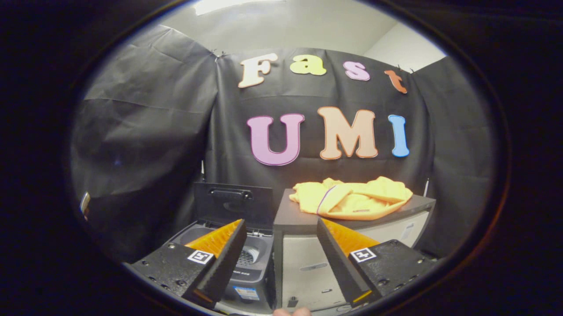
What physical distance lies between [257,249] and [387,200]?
410 millimetres

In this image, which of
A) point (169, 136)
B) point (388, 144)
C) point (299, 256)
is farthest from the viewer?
point (388, 144)

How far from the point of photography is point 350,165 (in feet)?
2.186

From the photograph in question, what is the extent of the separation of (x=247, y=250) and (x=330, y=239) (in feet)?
1.337

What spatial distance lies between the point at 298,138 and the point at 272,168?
0.715ft

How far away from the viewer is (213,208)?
1.641ft

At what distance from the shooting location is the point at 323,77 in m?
0.660

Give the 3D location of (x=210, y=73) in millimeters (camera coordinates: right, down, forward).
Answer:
(-469, -660, 652)

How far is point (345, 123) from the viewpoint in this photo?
0.650 meters

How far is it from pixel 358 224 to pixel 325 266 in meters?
0.122

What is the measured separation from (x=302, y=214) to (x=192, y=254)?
0.205 m

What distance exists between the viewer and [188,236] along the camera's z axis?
37.8cm

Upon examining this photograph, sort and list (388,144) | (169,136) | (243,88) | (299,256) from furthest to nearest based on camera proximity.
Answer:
(243,88)
(388,144)
(169,136)
(299,256)

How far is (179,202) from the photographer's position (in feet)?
1.724

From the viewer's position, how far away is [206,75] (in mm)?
619

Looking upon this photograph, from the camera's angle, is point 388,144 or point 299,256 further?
point 388,144

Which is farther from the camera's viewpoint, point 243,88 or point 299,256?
point 243,88

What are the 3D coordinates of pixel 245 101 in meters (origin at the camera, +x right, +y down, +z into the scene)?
(-0.220, -0.410, 0.728)

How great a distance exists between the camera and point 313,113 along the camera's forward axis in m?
0.672

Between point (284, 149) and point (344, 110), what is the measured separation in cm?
39.6

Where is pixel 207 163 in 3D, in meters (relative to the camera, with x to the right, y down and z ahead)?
(-0.412, 0.001, 0.701)

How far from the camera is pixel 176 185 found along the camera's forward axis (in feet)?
1.684

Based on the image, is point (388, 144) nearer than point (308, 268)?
No
